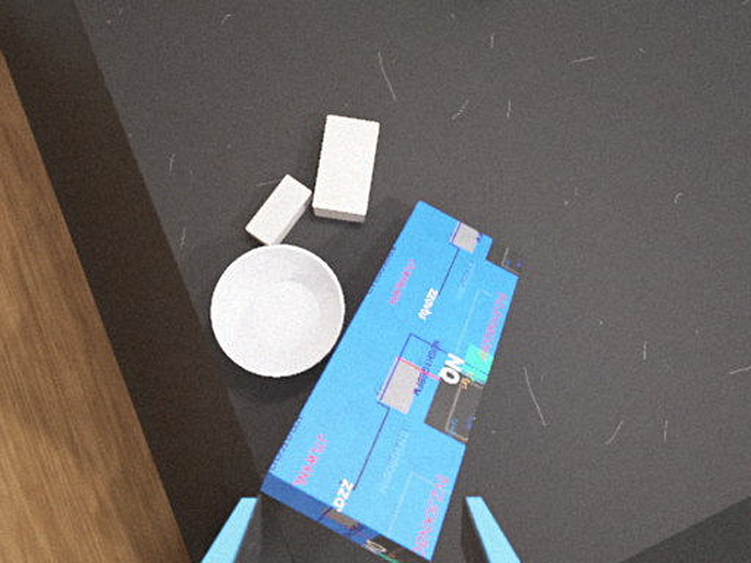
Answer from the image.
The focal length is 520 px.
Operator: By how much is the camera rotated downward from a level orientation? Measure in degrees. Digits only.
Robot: 81
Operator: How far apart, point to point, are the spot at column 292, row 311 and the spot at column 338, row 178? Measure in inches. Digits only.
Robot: 5
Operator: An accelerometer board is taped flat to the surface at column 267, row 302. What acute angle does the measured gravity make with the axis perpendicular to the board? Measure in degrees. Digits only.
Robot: 0
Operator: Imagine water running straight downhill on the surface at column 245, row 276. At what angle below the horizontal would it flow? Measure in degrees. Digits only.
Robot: 68
